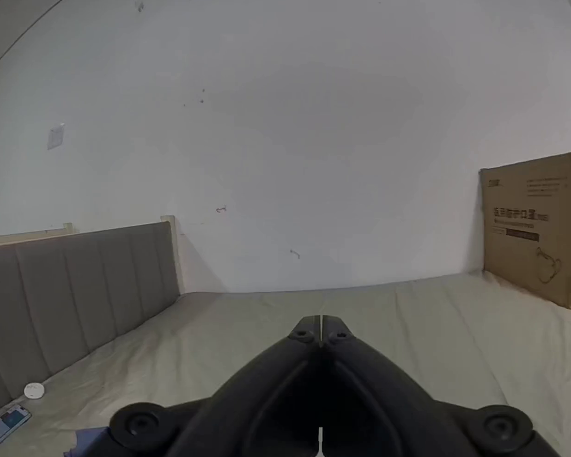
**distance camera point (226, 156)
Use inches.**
47.3 inches

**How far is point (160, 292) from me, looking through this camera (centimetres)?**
106.9 centimetres

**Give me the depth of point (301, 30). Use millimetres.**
1075 millimetres

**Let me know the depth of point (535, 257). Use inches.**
25.9 inches

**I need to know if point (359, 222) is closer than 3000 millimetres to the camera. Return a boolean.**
true

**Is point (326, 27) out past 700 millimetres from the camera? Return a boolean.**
true

